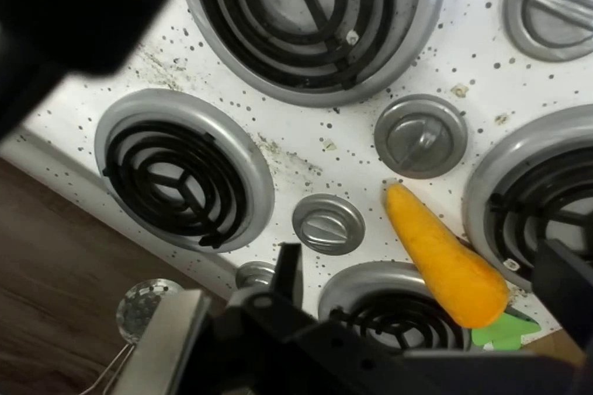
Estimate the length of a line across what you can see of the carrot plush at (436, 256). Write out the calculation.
Actual size ≈ 10.1 cm
Edge pixels: (385, 205), (498, 318)
Apparent size = sqrt((498 - 385)^2 + (318 - 205)^2) = 160 px
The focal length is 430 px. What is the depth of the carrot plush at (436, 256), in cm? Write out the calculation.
Distance = focal length * actual size / apparent size = 430 * 10.1 / 160 = 27.1 cm
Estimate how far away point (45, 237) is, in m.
0.333
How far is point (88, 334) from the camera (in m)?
0.319
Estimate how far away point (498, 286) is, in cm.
27.0
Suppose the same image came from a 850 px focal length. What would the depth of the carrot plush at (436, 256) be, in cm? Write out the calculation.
Distance = focal length * actual size / apparent size = 850 * 10.1 / 160 = 53.7 cm
